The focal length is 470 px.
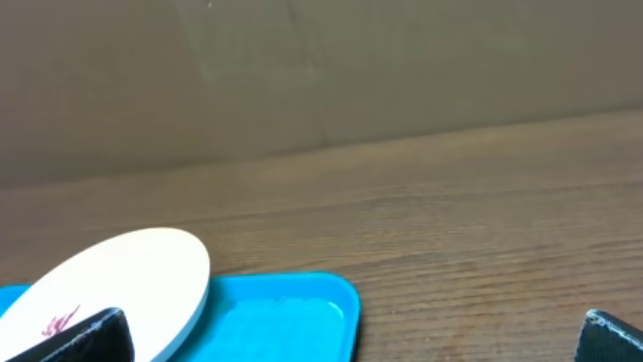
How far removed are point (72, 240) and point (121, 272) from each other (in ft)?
0.60

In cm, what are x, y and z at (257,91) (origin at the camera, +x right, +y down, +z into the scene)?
(-8.6, -12.2, 63.8)

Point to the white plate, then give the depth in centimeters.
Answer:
(114,286), 44.7 centimeters

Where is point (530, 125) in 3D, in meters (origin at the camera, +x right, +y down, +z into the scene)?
(0.262, -0.069, 0.565)

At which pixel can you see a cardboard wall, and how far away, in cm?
[471, 22], 52.9 cm

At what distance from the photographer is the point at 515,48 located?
533 millimetres

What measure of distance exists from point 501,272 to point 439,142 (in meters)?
0.26

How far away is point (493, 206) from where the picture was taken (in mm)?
438

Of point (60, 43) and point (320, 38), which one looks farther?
point (60, 43)

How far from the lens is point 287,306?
38.3 cm

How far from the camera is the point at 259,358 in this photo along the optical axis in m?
0.34

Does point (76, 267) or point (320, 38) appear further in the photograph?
point (320, 38)

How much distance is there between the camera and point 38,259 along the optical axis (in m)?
0.57

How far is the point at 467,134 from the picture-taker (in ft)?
1.93

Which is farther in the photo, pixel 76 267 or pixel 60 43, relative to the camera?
pixel 60 43

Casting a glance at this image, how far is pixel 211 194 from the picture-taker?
2.021 ft

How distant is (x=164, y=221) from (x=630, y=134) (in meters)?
0.55

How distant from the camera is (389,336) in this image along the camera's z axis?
0.33 meters

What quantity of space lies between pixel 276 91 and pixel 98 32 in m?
0.25
